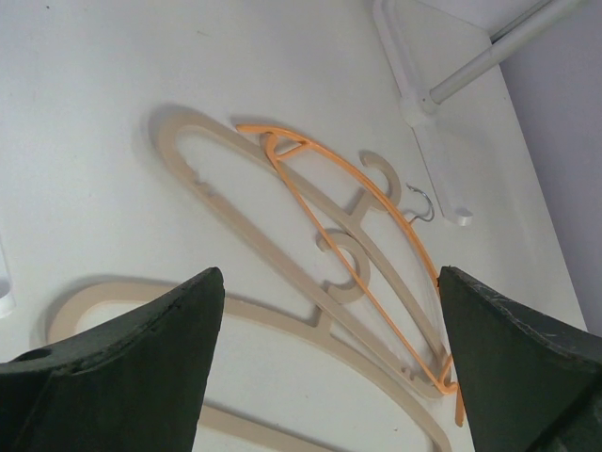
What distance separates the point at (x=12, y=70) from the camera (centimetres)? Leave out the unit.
33.9
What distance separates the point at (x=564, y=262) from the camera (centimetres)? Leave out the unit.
72.9
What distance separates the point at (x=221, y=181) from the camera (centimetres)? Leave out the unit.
40.4
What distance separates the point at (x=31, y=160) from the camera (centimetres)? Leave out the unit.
32.7
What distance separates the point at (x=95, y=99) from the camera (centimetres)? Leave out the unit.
36.5
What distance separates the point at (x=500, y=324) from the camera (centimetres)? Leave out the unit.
9.0
